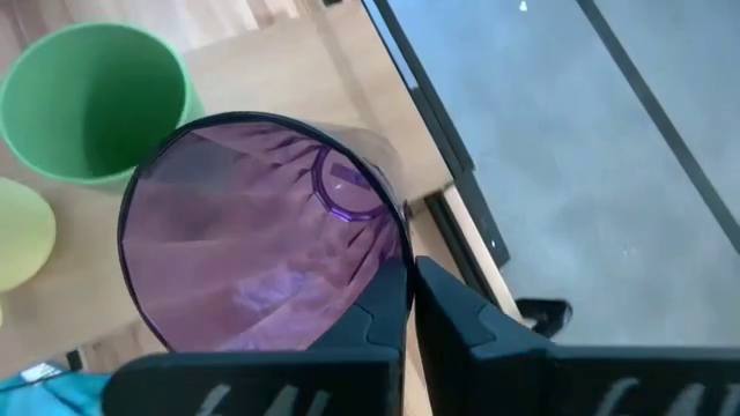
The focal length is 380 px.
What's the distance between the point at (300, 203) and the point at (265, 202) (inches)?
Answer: Just about 0.5 in.
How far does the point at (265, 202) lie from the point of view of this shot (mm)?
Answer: Estimated at 147 mm.
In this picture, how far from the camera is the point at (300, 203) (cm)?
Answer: Approximately 15.3 cm.
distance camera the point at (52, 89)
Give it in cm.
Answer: Around 19.2 cm.
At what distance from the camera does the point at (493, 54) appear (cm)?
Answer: About 151.1 cm.
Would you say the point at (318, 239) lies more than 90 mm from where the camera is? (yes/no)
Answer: yes
